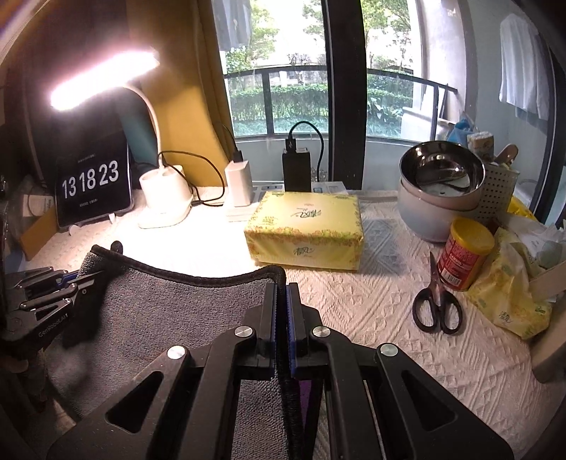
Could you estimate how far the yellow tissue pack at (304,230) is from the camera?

I'd say 212 mm.

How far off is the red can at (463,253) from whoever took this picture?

It's about 159 mm away.

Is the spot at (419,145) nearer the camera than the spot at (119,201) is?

Yes

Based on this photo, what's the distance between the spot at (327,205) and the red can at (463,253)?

Roughly 163 mm in a straight line.

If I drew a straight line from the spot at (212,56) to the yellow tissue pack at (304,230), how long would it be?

Just about 296 mm.

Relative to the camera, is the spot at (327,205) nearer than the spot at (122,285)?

No

